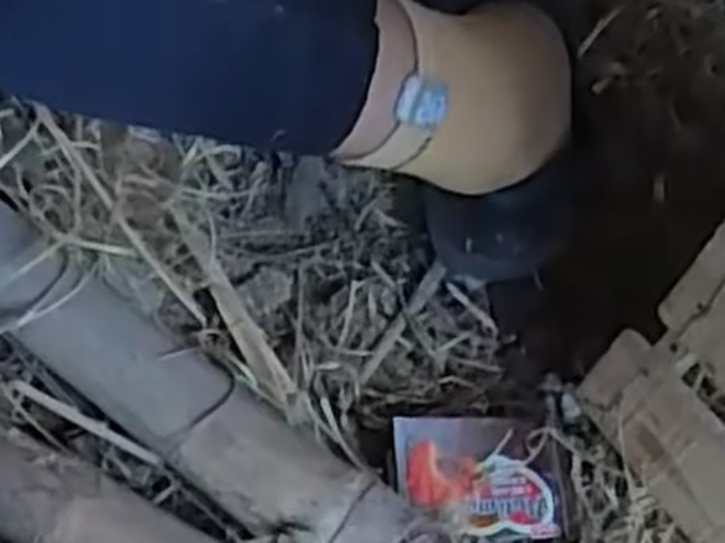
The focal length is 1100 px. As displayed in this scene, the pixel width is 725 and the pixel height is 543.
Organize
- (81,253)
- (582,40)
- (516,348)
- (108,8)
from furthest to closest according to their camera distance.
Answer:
1. (582,40)
2. (516,348)
3. (81,253)
4. (108,8)

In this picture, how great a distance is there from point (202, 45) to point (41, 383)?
0.227 metres

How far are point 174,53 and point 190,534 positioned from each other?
22.4 cm

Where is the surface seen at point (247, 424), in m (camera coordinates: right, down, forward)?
(-0.056, 0.074, 0.532)

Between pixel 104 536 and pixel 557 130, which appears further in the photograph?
pixel 557 130

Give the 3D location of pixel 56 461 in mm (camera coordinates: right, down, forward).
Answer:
(-145, 90, 514)

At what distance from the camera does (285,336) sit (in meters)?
0.616

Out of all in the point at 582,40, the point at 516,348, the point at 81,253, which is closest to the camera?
the point at 81,253

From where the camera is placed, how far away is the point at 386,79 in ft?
1.606

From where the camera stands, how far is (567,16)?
717 mm

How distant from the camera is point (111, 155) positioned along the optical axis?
612mm

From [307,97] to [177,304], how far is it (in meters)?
0.183

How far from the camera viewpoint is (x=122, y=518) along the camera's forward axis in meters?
0.506

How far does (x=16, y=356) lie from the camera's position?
1.861 ft

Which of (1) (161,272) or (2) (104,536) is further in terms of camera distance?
(1) (161,272)

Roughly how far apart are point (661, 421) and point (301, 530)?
18.0 cm

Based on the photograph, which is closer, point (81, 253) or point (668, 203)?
point (81, 253)

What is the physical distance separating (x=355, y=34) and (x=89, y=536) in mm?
258

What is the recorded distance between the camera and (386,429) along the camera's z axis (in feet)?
1.894

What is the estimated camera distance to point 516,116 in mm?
558

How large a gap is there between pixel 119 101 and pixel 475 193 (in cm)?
19.7

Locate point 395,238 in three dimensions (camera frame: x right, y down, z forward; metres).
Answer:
(0.019, -0.020, 0.655)

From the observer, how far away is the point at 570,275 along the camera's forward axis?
62.9 cm
